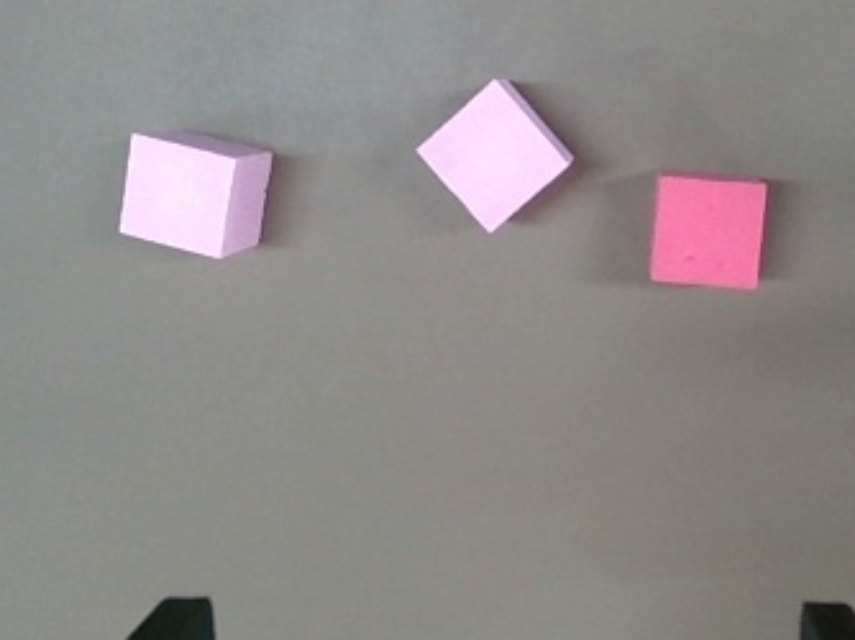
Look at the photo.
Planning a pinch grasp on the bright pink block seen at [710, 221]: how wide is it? around 60 mm
